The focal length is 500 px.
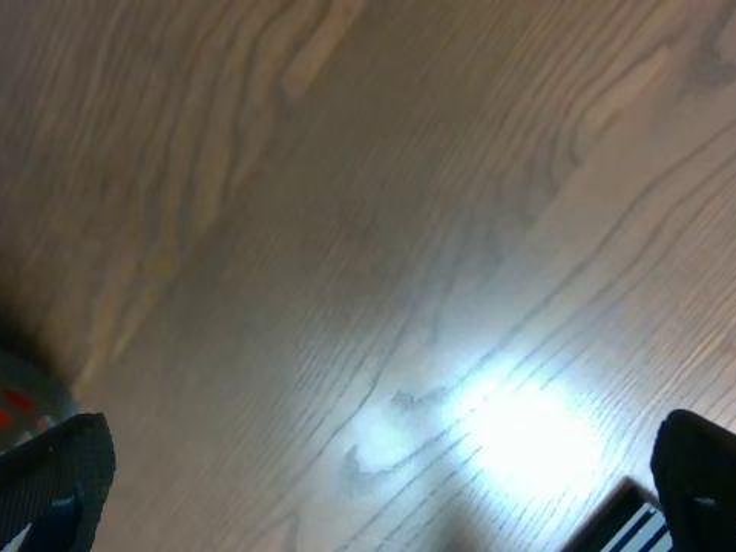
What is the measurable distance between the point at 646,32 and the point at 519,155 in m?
0.117

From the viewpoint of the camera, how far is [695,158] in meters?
0.343

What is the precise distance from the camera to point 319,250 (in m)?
0.352

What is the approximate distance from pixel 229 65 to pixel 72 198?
0.139 metres

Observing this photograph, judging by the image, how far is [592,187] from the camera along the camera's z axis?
0.346m

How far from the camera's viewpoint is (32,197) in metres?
0.341

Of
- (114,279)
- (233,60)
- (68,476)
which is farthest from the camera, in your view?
(114,279)

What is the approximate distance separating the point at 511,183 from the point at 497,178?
0.034 feet

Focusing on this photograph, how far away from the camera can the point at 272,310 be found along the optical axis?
1.182ft

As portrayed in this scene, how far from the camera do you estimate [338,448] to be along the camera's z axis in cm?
38.4

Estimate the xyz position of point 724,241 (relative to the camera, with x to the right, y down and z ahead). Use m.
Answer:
(0.265, -0.026, 0.356)

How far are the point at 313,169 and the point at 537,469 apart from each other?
291 mm

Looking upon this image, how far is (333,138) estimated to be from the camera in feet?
1.104

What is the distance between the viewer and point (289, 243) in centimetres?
35.0

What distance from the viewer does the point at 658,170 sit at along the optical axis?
34.4 centimetres

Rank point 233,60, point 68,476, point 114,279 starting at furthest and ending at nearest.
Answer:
point 114,279 → point 233,60 → point 68,476

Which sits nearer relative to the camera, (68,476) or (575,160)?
(68,476)

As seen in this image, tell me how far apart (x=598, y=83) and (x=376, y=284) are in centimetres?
20.6

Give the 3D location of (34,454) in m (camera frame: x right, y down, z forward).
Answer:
(-0.050, 0.027, 0.076)

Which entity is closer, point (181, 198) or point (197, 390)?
point (181, 198)

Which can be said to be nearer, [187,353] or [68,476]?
[68,476]

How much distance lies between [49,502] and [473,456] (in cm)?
35.4

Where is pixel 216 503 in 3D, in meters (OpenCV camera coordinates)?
(-0.117, 0.178, 0.392)
